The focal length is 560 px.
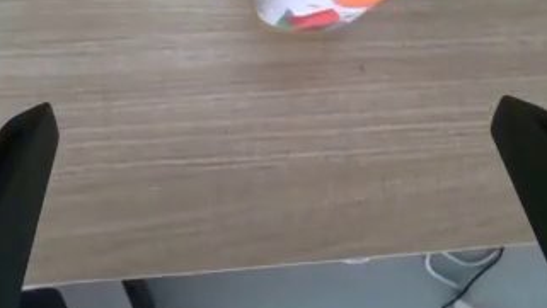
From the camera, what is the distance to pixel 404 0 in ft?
1.13

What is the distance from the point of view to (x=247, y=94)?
33.1cm

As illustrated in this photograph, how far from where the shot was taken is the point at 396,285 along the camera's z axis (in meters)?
1.10

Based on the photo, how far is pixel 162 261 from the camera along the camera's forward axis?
324mm

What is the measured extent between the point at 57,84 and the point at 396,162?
0.21 m

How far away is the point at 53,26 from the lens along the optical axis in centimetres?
31.1

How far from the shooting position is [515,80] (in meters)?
0.36

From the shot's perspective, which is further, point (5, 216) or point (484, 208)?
point (484, 208)

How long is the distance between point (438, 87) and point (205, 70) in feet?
0.47

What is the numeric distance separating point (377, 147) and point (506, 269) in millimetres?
914

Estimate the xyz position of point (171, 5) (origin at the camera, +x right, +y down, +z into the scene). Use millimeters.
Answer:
(-61, -87, 322)

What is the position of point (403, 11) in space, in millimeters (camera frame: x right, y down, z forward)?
(78, -87, 345)

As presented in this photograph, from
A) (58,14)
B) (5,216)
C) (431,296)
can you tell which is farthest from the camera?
(431,296)

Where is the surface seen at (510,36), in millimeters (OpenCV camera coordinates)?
(146, -73, 356)

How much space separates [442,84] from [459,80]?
0.01m

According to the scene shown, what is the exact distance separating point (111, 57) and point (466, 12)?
21.7cm

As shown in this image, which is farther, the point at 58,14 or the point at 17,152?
the point at 58,14

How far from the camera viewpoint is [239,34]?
32.9 centimetres

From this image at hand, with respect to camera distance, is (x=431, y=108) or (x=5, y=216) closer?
(x=5, y=216)

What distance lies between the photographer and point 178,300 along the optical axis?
3.413 ft

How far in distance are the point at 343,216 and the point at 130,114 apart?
14.1 centimetres

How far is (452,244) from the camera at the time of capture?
0.35 m

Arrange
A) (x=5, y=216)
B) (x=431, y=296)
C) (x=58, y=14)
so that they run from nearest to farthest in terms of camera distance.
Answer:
(x=5, y=216)
(x=58, y=14)
(x=431, y=296)
